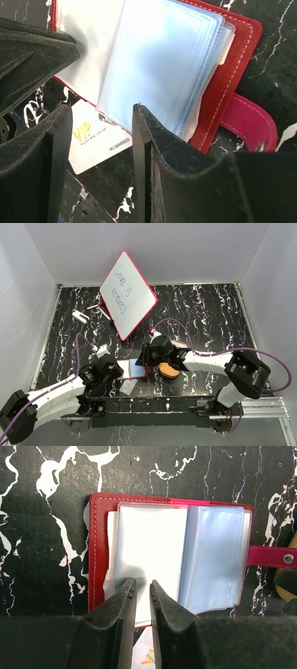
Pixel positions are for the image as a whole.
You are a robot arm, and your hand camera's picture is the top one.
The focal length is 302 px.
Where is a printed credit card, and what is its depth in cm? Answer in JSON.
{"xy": [98, 139], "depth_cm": 24.9}
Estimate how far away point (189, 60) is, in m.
0.170
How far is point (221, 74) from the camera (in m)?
0.167
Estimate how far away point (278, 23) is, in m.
0.149
